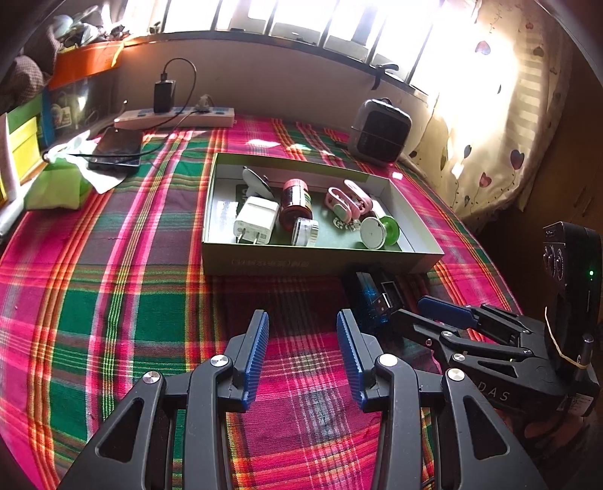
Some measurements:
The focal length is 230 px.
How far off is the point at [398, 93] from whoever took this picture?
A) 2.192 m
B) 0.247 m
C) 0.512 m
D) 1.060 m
C) 0.512 m
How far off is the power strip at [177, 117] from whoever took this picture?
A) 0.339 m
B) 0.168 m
A) 0.339 m
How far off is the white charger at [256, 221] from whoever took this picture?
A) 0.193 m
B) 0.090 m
A) 0.193 m
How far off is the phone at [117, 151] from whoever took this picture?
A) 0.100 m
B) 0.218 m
B) 0.218 m
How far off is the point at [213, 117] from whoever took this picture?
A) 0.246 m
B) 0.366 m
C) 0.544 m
B) 0.366 m
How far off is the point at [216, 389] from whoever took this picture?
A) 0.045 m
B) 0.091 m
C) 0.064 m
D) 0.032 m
C) 0.064 m
